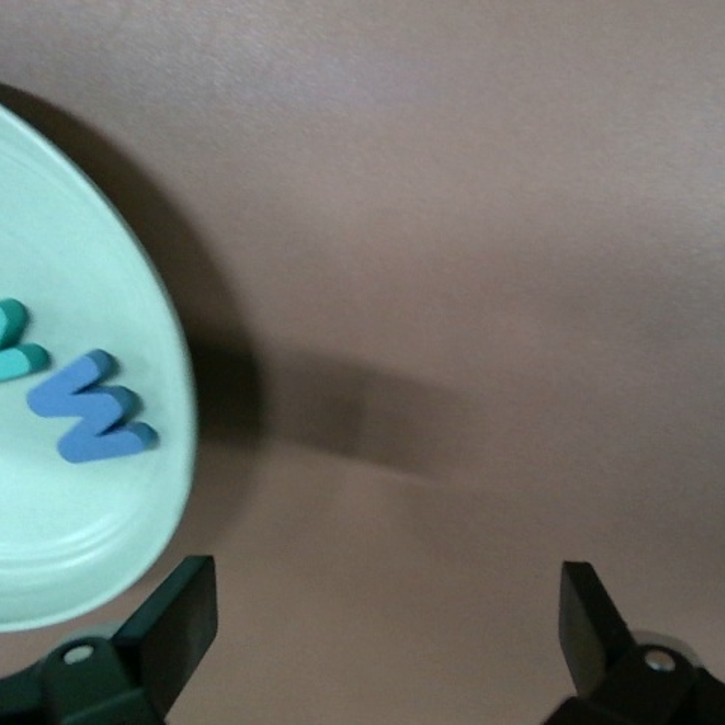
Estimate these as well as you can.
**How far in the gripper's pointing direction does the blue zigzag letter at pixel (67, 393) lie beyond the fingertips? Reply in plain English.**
Only counting the approach direction, the blue zigzag letter at pixel (67, 393) is forward of the fingertip plane by 4.2 centimetres.

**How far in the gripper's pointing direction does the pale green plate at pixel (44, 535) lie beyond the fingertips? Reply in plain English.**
Only counting the approach direction, the pale green plate at pixel (44, 535) is forward of the fingertip plane by 6.2 centimetres.

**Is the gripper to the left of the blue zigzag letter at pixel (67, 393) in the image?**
No.

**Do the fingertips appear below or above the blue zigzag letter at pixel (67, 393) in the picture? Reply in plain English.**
In the picture, the fingertips are below the blue zigzag letter at pixel (67, 393).

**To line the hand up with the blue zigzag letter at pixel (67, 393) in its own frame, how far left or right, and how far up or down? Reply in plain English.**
Aligning the claw with the blue zigzag letter at pixel (67, 393) in the end effector's frame takes 11.4 centimetres to the left and 5.0 centimetres up.

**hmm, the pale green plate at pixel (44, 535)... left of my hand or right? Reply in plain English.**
To center on the pale green plate at pixel (44, 535), the arm must translate left.

